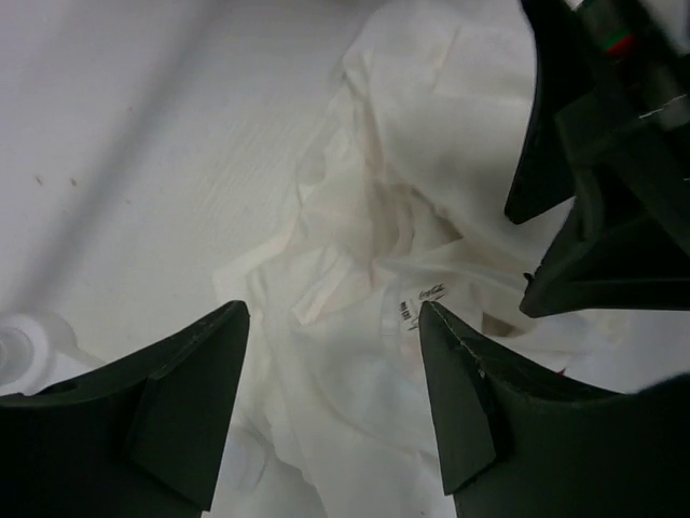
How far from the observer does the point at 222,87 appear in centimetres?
32.9

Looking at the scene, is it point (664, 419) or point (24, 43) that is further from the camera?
point (24, 43)

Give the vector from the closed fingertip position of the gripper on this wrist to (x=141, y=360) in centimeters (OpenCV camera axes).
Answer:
(-3.9, 0.5, -5.8)

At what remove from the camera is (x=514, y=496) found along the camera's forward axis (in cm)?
7.2

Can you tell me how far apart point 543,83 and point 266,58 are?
23.7 centimetres

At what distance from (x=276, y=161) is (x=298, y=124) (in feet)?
0.110

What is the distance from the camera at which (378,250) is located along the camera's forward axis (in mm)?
303

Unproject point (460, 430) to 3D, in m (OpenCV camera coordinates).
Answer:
(0.026, 0.038, 0.097)

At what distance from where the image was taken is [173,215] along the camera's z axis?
1.036 ft

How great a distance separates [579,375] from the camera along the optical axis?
0.296 meters

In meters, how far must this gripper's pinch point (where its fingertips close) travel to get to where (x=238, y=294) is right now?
0.174

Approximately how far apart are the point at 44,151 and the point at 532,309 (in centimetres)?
36.3

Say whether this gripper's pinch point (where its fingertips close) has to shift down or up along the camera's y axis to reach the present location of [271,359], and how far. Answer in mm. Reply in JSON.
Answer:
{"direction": "down", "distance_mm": 51}

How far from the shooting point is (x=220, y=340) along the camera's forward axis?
4.73 inches

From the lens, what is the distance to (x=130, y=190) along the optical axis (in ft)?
1.046

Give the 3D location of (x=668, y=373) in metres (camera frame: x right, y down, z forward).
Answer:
(0.228, 0.078, 0.296)

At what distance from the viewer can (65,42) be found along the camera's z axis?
1.103ft

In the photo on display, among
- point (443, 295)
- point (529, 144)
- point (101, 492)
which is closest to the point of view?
point (101, 492)

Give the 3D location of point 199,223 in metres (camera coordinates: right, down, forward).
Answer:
(-0.111, -0.031, 0.315)

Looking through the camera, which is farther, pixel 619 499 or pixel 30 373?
pixel 30 373

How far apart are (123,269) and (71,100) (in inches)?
5.66

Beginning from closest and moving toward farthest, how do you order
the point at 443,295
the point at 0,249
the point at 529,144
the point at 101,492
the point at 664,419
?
1. the point at 664,419
2. the point at 101,492
3. the point at 529,144
4. the point at 443,295
5. the point at 0,249

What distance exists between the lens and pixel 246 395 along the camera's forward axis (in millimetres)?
297

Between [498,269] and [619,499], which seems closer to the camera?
[619,499]

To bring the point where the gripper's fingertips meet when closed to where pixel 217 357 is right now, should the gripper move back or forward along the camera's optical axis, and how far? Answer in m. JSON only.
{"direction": "back", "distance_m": 0.033}

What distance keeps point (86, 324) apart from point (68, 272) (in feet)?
0.137
